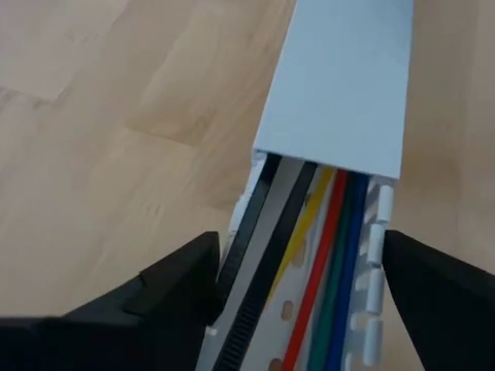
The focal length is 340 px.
(1) What planar move lines the claw up with the white cover at (x=343, y=93), no forward motion? In m, please.
Solution: right by 0.015 m / up by 0.047 m
(2) What's the range from the camera to the ribbed black ziptie at (x=239, y=332)? In m, please.
Solution: around 0.094 m
(3) L/R offset to the ribbed black ziptie at (x=239, y=332) from the tips? In m, please.
Solution: left by 0.020 m
